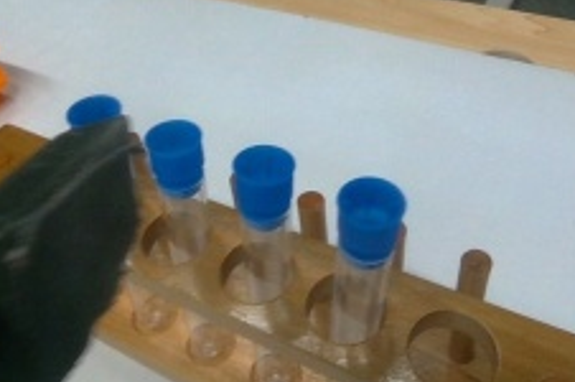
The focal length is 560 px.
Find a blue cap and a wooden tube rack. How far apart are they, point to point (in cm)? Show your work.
Blue cap: at (370, 197), depth ≈ 13.3 cm
Wooden tube rack: at (512, 378), depth ≈ 13.6 cm
Offset in the image plane ≈ 5.8 cm
Depth offset = 13.6 − 13.3 = 0.3 cm
Straight-line distance = √(offset in the image plane² + depth offset²) = √(5.8² + 0.3²) = 5.8 cm
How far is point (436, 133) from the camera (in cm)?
32.6
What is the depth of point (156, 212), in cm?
18.6
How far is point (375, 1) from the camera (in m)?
0.489
